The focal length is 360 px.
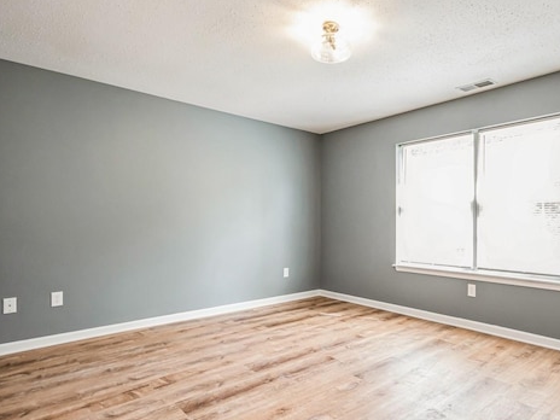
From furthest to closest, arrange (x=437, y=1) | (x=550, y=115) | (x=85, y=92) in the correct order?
(x=85, y=92) > (x=550, y=115) > (x=437, y=1)

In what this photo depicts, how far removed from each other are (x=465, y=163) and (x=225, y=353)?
10.1 ft

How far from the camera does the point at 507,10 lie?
7.06 ft

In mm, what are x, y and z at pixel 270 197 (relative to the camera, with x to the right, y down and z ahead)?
(-101, -171, 4993)

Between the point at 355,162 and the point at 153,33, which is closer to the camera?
the point at 153,33

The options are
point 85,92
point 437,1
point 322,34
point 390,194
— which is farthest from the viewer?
point 390,194

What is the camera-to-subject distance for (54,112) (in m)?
3.57

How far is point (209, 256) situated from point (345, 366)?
224 cm

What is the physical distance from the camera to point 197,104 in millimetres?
4343

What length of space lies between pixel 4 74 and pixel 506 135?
458cm

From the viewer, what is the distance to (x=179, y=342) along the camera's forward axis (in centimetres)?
345

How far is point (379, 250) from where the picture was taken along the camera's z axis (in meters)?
4.61

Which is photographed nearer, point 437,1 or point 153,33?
point 437,1

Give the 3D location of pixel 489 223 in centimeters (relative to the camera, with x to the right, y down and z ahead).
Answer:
(216, 14, 350)

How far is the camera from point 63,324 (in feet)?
11.6

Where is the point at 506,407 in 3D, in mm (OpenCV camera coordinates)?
(1375, 1199, 2040)

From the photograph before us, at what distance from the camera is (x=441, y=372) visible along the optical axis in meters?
2.57

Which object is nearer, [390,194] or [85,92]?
[85,92]

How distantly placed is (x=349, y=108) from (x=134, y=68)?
7.40 feet

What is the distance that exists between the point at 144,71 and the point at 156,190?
1.22m

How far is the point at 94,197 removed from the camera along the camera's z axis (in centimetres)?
374

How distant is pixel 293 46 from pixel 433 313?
313 cm

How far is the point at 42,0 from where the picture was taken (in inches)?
94.8
